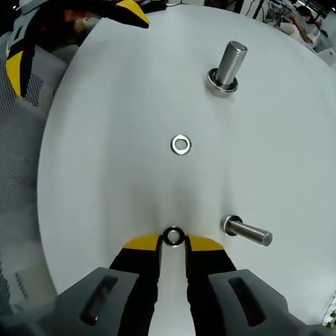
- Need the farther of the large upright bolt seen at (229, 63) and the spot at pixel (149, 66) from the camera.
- The spot at pixel (149, 66)
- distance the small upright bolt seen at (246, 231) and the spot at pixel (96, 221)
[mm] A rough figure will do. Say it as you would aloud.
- One hundred twenty-eight millimetres
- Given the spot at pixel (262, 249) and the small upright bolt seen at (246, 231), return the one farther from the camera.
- The spot at pixel (262, 249)
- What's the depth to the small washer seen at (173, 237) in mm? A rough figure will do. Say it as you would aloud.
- One hundred twenty-one millimetres
